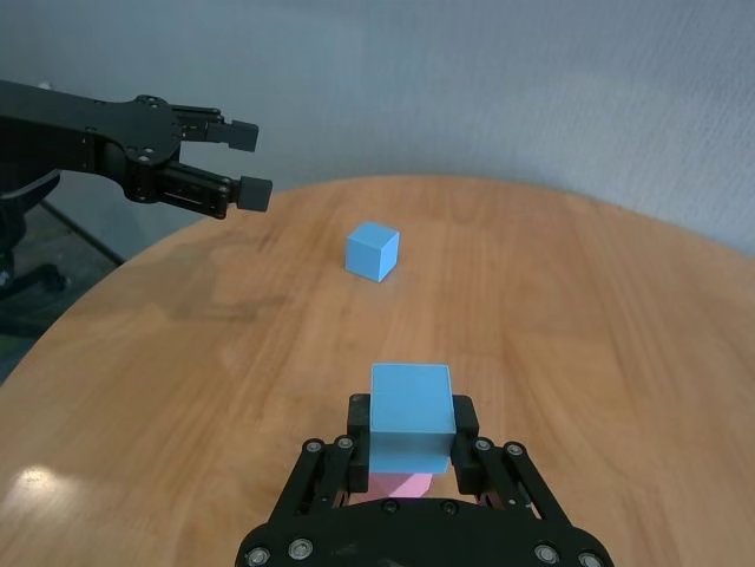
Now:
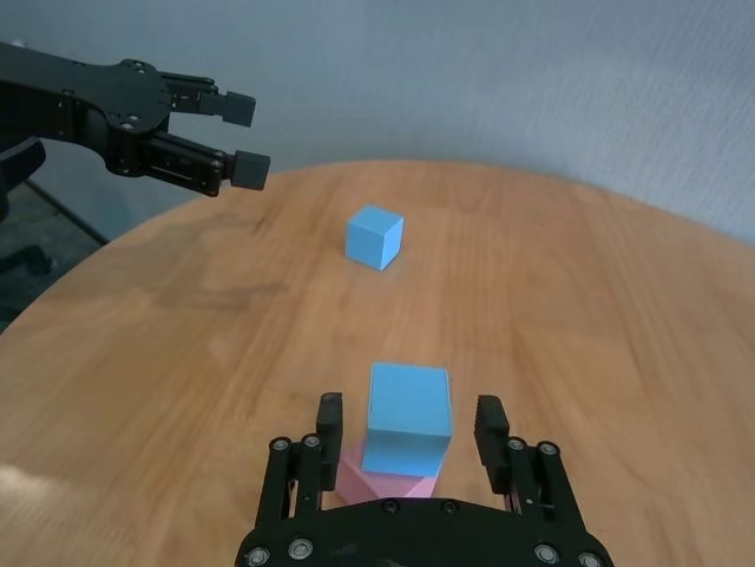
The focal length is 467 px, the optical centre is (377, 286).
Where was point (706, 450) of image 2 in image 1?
[683, 444]
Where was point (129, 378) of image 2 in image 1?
[147, 386]
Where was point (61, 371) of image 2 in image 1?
[86, 381]
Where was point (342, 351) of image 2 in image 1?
[343, 358]
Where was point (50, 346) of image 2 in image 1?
[75, 358]
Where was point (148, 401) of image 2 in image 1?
[165, 406]
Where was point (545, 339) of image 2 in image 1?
[534, 343]
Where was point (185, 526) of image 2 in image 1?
[201, 517]
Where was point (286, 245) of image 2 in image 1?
[290, 260]
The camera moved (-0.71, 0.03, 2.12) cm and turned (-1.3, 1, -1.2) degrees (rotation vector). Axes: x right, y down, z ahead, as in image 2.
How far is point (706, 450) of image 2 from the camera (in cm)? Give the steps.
In image 1: (683, 444)
Lens distortion: small
With the camera's turn undone = (683, 444) rotated by (1.3, -1, 1.2) degrees = (666, 437)
Parallax in x = 666 - 706 = -40 px
Pixels from centre = 666 - 377 = 289 px
Depth = (focal length · move right - pixels from centre · move ahead) / parallax = (467 · (-0.71) - 289 · 2.12) / (-40) = (-331.57 - 612.68) / (-40) = -944.25 / (-40) = 23.6 cm
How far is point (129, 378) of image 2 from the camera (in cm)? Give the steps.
In image 1: (147, 386)
Lens distortion: small
With the camera's turn undone = (147, 386) rotated by (1.3, -1, 1.2) degrees = (136, 371)
Parallax in x = 136 - 129 = 7 px, too small to triangulate
Depth ≈ 24.0 cm
